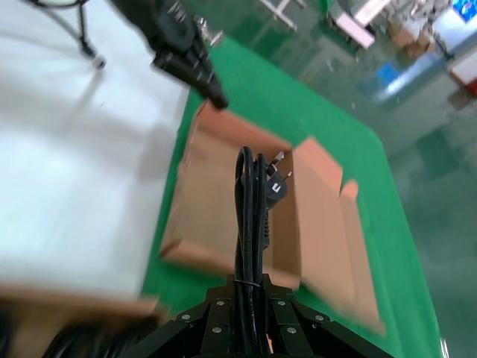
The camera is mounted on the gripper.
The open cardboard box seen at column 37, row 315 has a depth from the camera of 26 cm.
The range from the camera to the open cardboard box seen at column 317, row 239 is 46 cm.
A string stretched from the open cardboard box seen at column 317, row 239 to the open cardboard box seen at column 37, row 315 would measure 36 cm.
